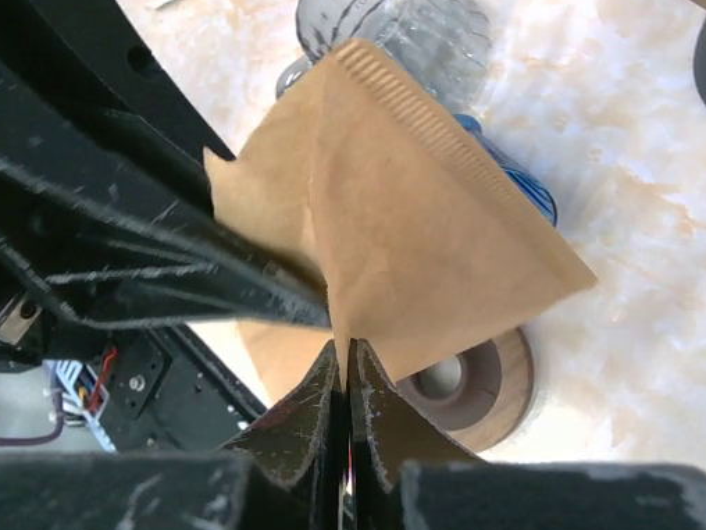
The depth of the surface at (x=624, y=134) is 30cm.
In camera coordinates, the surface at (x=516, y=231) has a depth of 15cm.
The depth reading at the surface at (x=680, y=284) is 28cm.
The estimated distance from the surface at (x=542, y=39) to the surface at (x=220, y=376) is 34cm.
